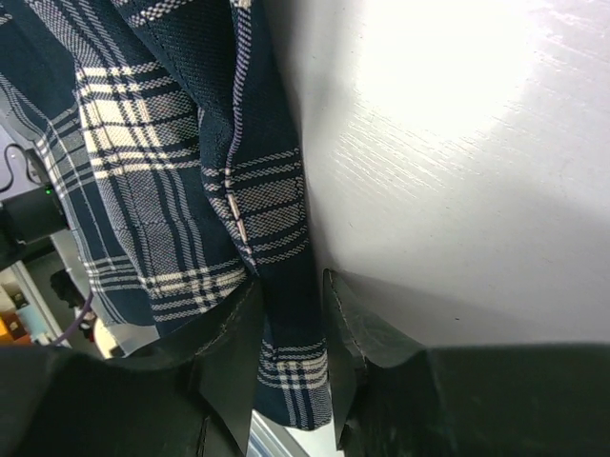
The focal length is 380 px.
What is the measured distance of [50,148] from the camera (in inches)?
8.77

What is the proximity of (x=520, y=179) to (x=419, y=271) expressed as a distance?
0.135 ft

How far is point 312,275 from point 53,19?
0.394 ft

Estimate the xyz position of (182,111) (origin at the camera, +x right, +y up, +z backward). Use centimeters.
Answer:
(-4.3, 4.1, -12.9)

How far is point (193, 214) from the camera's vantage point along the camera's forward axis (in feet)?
0.49

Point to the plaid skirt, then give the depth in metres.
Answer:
[162,144], 0.135 metres

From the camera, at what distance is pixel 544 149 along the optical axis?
0.07m

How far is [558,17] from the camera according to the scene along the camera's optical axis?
62mm

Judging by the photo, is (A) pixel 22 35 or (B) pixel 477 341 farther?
(A) pixel 22 35

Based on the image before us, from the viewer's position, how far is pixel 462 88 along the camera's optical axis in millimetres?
79

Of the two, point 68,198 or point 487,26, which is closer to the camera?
point 487,26

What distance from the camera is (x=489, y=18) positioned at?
6.9 centimetres

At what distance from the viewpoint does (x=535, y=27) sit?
6.5 cm

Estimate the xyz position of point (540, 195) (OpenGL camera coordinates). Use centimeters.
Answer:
(4.8, 0.7, -7.7)

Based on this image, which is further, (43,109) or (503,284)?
(43,109)

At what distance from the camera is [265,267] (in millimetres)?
137
